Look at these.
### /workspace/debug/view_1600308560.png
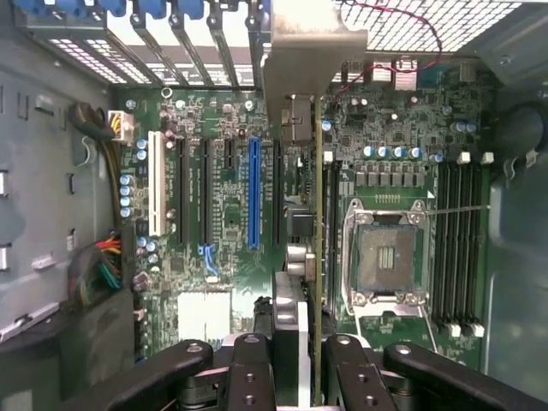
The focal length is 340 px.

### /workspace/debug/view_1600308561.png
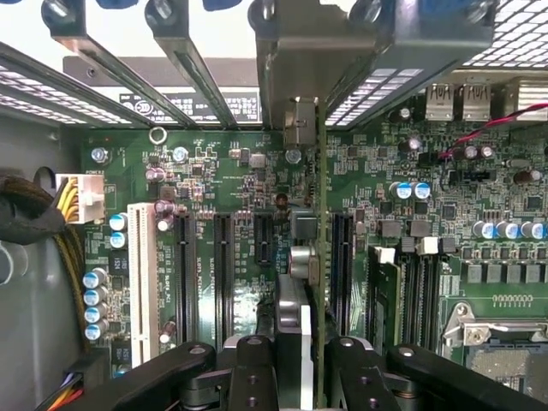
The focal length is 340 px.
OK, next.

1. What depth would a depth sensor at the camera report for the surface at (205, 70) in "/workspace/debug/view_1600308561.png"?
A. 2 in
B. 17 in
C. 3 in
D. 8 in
C. 3 in
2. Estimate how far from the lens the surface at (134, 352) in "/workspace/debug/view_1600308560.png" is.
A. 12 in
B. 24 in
A. 12 in
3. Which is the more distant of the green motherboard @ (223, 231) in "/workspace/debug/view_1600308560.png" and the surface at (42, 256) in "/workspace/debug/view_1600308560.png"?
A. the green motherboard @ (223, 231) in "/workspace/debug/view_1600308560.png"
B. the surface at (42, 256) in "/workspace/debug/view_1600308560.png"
A. the green motherboard @ (223, 231) in "/workspace/debug/view_1600308560.png"
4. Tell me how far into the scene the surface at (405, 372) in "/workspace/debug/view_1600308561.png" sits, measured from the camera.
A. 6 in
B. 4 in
B. 4 in
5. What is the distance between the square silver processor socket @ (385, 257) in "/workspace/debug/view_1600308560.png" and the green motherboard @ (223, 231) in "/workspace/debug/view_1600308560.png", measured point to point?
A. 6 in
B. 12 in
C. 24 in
A. 6 in
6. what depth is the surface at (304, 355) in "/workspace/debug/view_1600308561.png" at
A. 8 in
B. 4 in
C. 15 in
B. 4 in
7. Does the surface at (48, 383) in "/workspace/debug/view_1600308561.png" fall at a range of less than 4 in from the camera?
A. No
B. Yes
A. No
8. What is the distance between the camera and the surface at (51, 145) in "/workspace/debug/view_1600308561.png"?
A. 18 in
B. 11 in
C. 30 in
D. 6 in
D. 6 in
